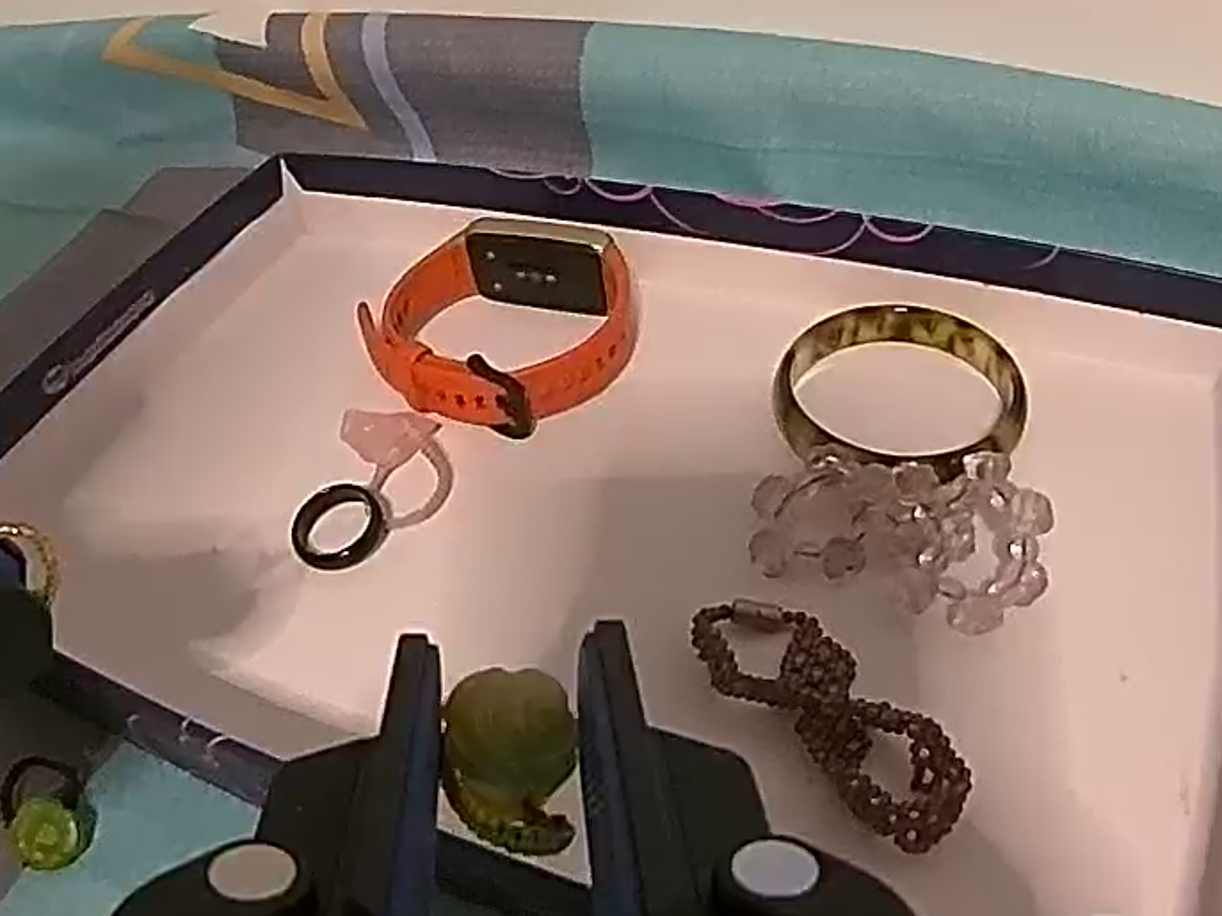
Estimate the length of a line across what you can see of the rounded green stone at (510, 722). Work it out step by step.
True span ≈ 1.5 cm
Opposite edges: (510, 669), (510, 799)
Span in the image = 799 − 669 = 130 px
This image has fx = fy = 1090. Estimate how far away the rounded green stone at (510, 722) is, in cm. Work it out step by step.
Depth = focal length × true span ÷ span in the image = 1090 × 1.5 ÷ 130 = 12.6 cm
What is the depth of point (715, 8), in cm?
34.1
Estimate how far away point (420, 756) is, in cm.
9.9
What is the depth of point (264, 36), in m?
0.42
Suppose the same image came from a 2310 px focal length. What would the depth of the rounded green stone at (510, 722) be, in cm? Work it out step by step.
Depth = focal length × true span ÷ span in the image = 2310 × 1.5 ÷ 130 = 26.7 cm
